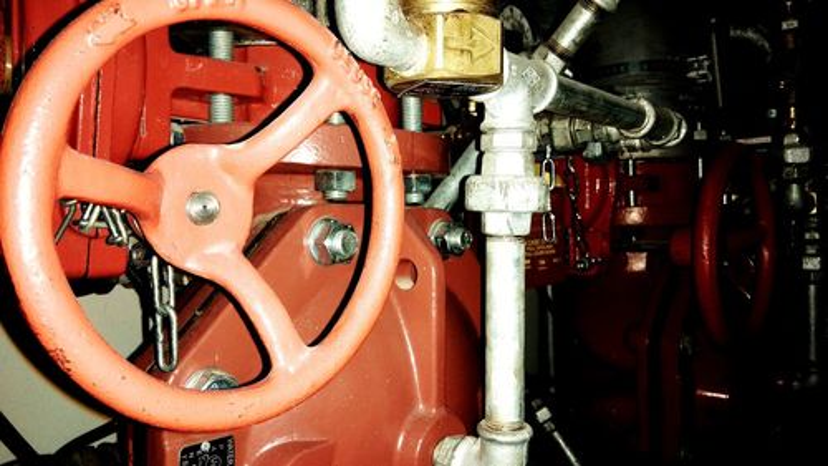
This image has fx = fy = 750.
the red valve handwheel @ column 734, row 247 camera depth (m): 0.901
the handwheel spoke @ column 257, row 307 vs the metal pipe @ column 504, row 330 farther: metal pipe
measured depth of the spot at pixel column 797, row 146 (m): 1.207
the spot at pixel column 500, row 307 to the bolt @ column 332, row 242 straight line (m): 0.132
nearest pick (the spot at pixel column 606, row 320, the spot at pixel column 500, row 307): spot at pixel column 500, row 307
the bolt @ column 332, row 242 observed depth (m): 0.548
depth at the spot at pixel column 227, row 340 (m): 0.509
